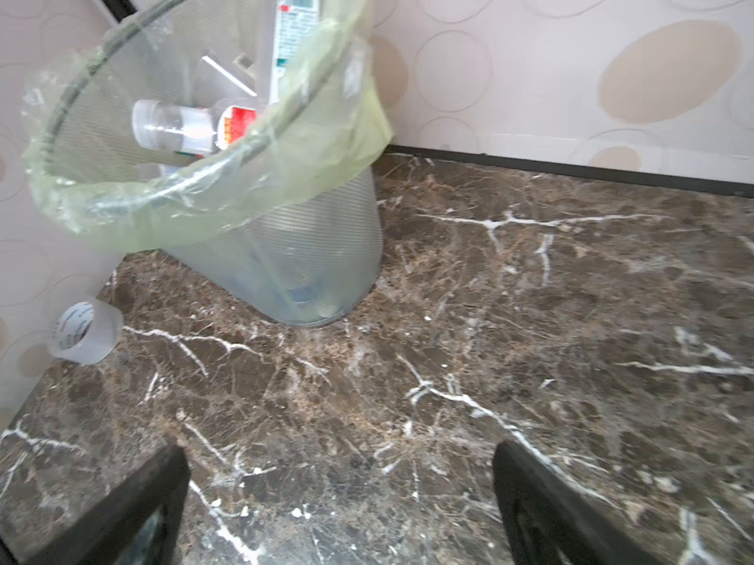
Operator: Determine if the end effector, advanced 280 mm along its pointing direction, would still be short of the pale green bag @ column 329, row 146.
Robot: nope
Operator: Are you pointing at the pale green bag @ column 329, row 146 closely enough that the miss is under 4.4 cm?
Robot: nope
